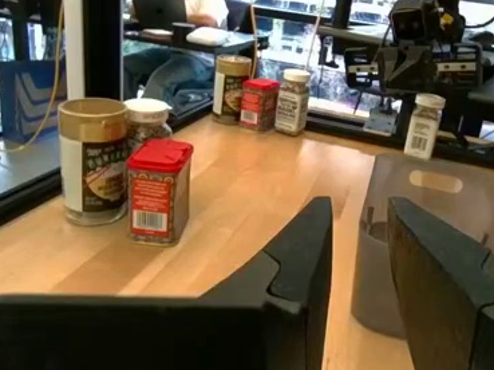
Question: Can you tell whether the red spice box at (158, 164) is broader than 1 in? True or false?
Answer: true

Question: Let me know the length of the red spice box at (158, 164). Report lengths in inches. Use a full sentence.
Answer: The span of the red spice box at (158, 164) along its longest direction is 3.8 in.

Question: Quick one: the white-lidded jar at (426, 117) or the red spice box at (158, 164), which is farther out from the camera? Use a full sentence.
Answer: Between the red spice box at (158, 164) and the white-lidded jar at (426, 117), the one lying at greater depth is the white-lidded jar.

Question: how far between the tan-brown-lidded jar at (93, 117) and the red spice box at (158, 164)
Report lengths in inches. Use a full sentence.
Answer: The straight-line distance between the tan-brown-lidded jar at (93, 117) and the red spice box at (158, 164) is 2.8 in.

